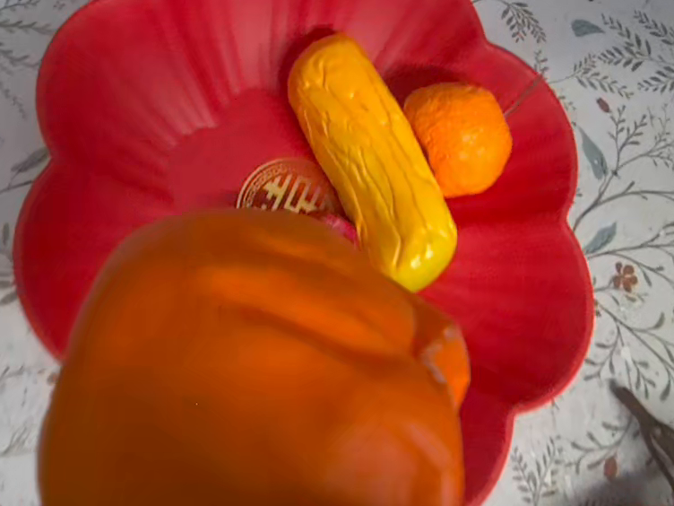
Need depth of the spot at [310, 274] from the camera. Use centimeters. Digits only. 8.8
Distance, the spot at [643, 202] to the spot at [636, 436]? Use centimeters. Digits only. 12.1
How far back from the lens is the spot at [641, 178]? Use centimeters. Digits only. 38.3
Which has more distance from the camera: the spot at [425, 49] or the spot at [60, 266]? spot at [425, 49]
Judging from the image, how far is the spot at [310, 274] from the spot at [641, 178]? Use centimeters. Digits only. 34.7
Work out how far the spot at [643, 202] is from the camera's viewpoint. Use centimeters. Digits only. 38.0
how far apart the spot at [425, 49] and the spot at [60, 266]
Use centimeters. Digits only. 20.4
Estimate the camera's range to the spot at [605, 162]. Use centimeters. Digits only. 37.6
